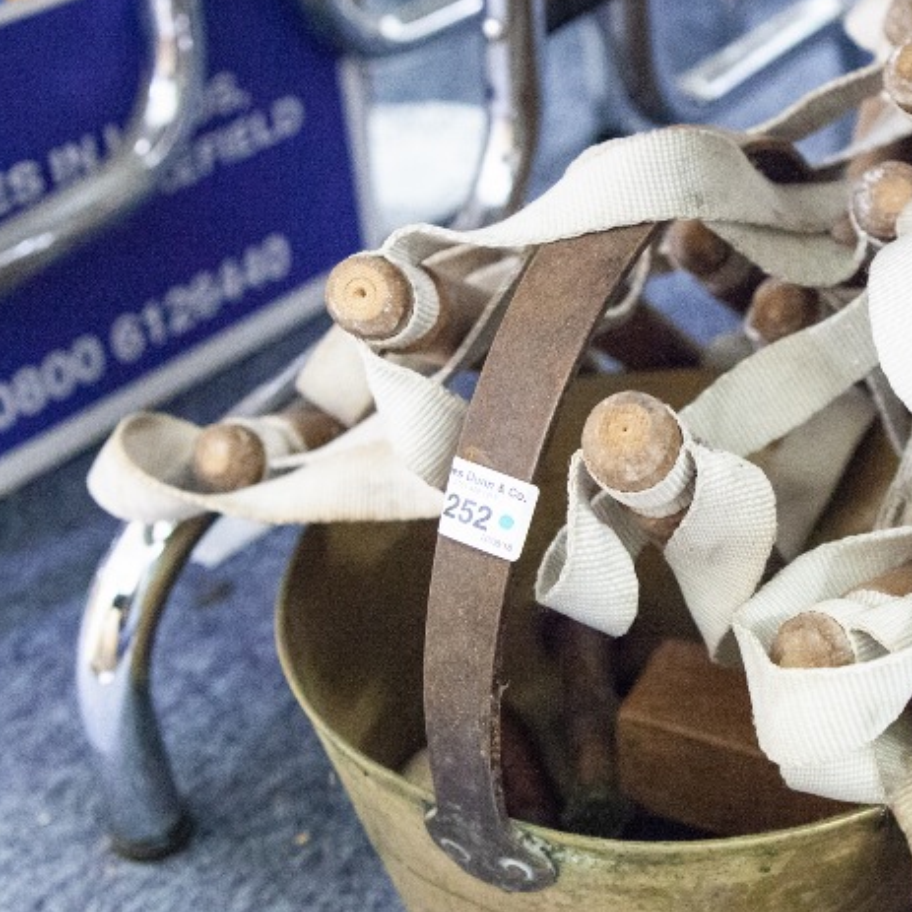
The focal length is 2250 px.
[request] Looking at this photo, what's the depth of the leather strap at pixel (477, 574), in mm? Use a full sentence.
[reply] The camera sees the leather strap at pixel (477, 574) at a depth of 784 millimetres.
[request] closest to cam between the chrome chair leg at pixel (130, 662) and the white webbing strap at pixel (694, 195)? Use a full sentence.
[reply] Of the chrome chair leg at pixel (130, 662) and the white webbing strap at pixel (694, 195), nearest the camera position is the white webbing strap.
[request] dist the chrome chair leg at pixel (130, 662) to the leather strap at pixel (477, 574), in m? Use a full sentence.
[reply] Measured in 3D, the distance from the chrome chair leg at pixel (130, 662) to the leather strap at pixel (477, 574) is 0.281 metres.
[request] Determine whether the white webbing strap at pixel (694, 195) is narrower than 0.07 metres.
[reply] yep
